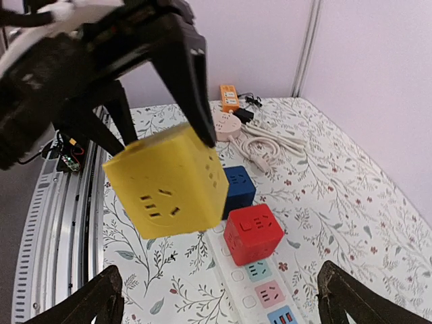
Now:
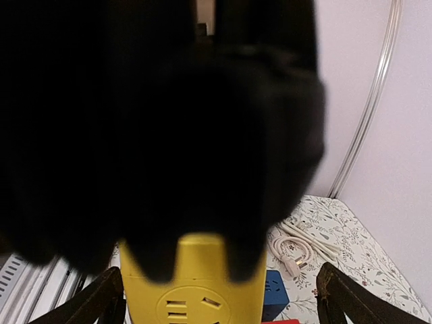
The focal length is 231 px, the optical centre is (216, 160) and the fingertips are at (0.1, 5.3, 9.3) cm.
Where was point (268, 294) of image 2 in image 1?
[236, 186]
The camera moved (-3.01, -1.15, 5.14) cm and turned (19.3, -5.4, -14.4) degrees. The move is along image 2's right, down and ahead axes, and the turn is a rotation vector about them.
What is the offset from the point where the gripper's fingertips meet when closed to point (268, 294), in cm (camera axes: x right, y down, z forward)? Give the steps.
Same point in image 1: (236, 186)
Lens distortion: too large to triangulate
Estimated depth: about 25.2 cm
Right of the camera: about 6.5 cm
Down from the camera: about 16.8 cm
From the fingertips = (right, down, depth) - fingertips = (6.5, 16.8, 25.2) - (0.1, 5.3, 9.3) = (6.4, 11.5, 15.9) cm
Would the fingertips close on that exact spot? no
